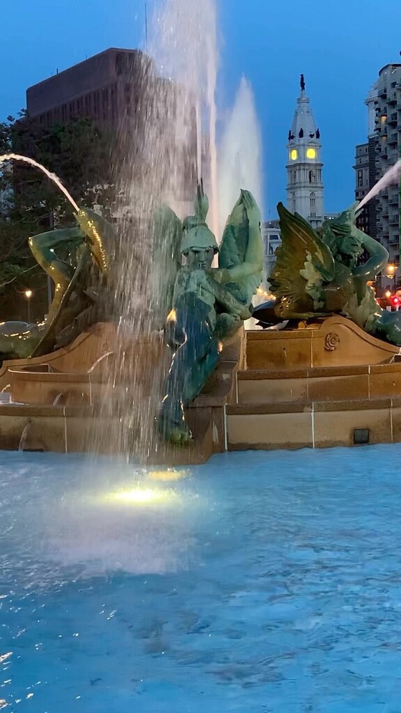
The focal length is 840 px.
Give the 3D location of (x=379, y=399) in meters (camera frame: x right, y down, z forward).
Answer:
(1.79, 0.43, 8.38)

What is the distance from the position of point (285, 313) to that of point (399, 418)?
396 cm

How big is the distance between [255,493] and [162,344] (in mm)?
3288

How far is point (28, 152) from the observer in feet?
105

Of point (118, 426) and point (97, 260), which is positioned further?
point (97, 260)

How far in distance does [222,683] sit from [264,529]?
2.10 m

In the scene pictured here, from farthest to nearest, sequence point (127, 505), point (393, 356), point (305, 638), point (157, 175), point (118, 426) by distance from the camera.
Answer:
point (157, 175) → point (393, 356) → point (118, 426) → point (127, 505) → point (305, 638)

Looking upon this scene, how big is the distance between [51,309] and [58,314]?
11.7 inches

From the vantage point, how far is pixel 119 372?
9.59 meters

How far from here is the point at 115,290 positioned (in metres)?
11.0

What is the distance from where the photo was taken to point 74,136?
31812 millimetres

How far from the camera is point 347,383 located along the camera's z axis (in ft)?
30.4

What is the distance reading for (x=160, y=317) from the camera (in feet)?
33.6

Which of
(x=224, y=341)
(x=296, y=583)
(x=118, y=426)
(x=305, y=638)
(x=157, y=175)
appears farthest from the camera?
(x=157, y=175)

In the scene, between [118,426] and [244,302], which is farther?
[244,302]

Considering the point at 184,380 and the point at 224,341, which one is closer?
the point at 184,380

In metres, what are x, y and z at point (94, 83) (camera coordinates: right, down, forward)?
(-9.46, -24.34, 74.50)

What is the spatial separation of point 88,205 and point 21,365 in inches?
859

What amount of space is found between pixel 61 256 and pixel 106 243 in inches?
79.1

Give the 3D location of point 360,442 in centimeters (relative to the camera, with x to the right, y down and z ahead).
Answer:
(160, 86, 837)

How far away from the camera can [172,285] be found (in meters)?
9.90

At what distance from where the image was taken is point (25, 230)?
31.8 meters

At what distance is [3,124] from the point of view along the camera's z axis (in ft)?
104
